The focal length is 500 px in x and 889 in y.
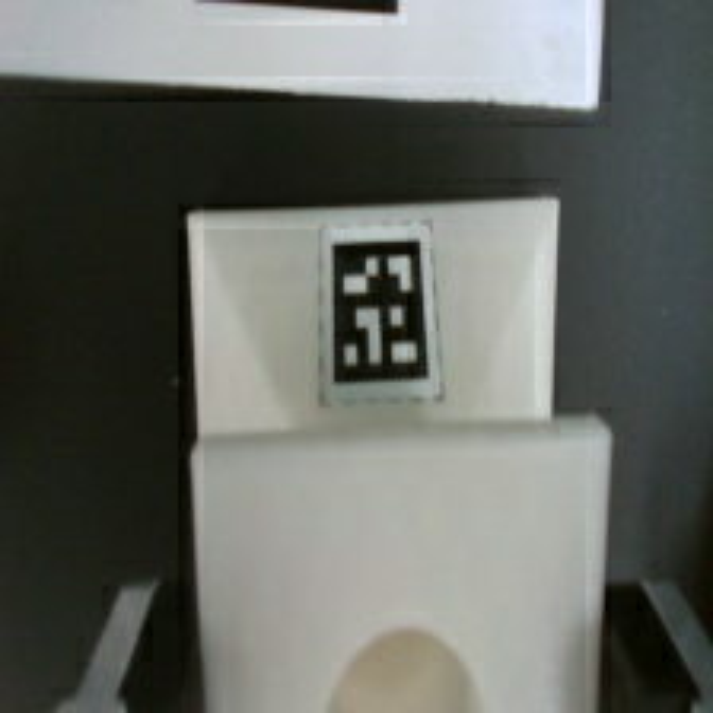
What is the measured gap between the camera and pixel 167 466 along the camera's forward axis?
131 mm

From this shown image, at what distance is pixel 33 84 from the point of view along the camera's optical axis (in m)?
0.12

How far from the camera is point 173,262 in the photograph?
126 mm

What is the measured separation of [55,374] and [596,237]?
140mm

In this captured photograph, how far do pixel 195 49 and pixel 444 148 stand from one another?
0.203ft

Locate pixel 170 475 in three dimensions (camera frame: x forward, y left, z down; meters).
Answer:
(0.132, 0.050, 0.018)

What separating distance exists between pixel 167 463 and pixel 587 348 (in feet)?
0.37

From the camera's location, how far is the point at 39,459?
12.9 centimetres

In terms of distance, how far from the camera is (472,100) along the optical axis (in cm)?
12.6

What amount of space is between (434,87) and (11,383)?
11.4 cm

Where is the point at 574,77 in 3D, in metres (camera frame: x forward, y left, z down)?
(0.126, -0.053, -0.038)

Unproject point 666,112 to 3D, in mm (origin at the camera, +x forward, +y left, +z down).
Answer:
(128, -78, -34)

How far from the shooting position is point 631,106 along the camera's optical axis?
128 mm

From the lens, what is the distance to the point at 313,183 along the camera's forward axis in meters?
0.13

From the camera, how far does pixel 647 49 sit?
0.415ft

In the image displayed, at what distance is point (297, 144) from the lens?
12.4cm

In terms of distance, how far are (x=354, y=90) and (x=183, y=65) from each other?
41 mm

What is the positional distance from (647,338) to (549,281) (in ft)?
0.10

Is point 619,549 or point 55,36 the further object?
point 619,549
